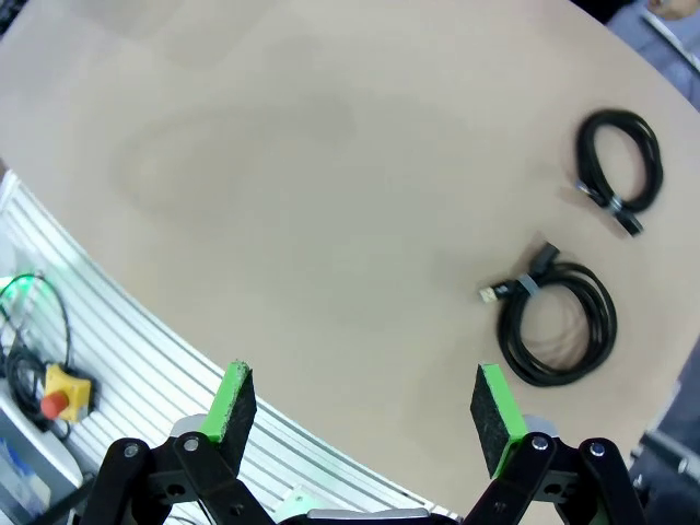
The larger black coil at 558,322 is at a depth of 14 inches.
Along the camera's viewing axis, the surface at 664,217 is 14 inches out.
The depth of the surface at 255,303 is 15 inches.
The surface at 652,382 sits 14 inches from the camera.
The distance of the larger black coil at 558,322 from the surface at 347,377 is about 9 inches.
